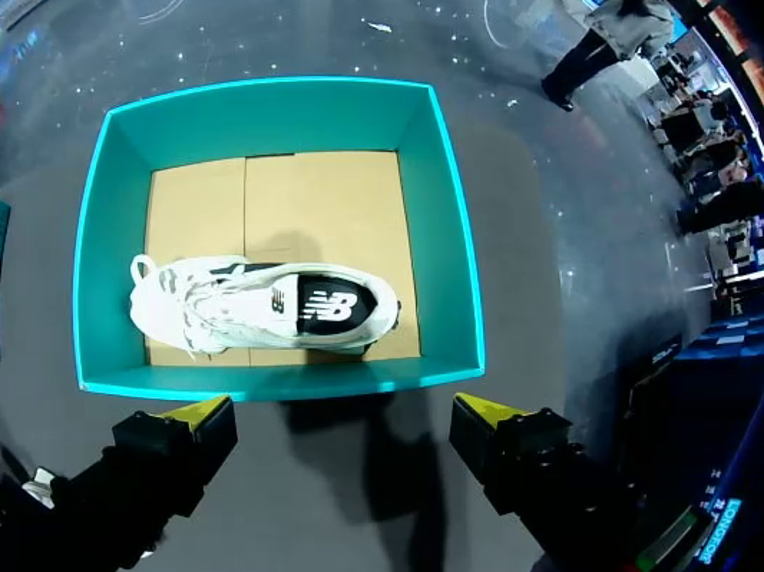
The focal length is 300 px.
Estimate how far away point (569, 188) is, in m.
1.391
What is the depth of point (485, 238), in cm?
40.9
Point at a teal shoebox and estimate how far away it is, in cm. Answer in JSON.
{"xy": [316, 112], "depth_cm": 30.1}
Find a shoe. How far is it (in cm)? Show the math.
Location: (201, 304)
Endpoints: (265, 264), (265, 347)
Size in the image = 347 − 264 = 83 px
Real size ≈ 7.4 cm
Depth = focal length × real size / size in the image = 300 × 7.4 / 83 = 26.7 cm
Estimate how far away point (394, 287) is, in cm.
37.5
